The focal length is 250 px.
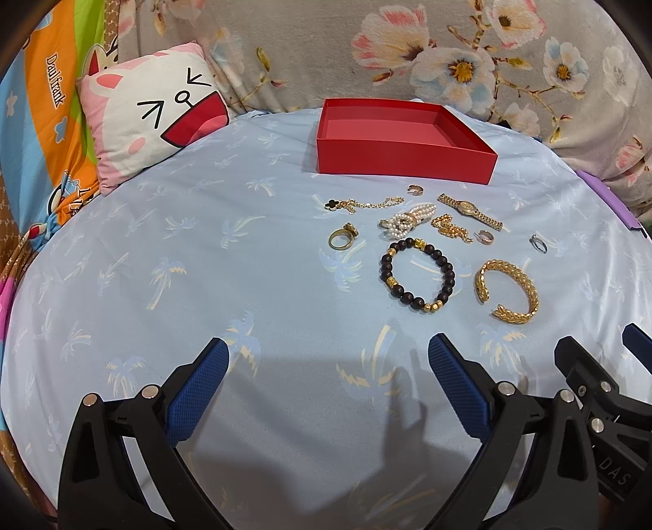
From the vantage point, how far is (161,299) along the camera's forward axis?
0.549 ft

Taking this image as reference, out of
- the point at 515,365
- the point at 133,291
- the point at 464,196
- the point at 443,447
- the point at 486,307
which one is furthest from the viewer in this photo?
the point at 464,196

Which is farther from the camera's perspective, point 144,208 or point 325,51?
point 325,51

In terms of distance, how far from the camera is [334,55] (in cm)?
43.4

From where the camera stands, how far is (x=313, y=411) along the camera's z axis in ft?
0.374

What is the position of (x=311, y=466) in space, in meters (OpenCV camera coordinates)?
(-0.007, 0.098, 0.092)

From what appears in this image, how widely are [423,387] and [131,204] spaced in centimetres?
42.6

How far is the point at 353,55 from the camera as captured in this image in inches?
16.84

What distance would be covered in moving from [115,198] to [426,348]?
1.664 ft

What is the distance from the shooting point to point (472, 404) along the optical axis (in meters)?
0.066

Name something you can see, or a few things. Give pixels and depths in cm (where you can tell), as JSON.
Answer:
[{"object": "gold chain", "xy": [365, 203]}, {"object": "gold watch", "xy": [468, 210], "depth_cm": 23.1}, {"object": "pale blue sheet", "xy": [204, 252], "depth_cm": 20.4}, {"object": "bead bracelet", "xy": [418, 274]}, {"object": "silver ring", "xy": [538, 244]}, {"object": "cartoon pillow", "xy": [151, 114], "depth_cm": 35.0}]

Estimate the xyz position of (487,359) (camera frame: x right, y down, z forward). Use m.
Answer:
(0.100, 0.059, 0.125)

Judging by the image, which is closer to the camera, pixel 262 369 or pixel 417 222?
pixel 262 369

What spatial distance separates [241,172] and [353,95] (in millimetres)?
402

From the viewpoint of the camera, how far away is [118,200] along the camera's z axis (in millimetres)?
314

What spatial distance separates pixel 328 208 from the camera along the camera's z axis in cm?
24.3

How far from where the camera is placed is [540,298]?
0.152 meters

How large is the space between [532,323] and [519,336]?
21 millimetres
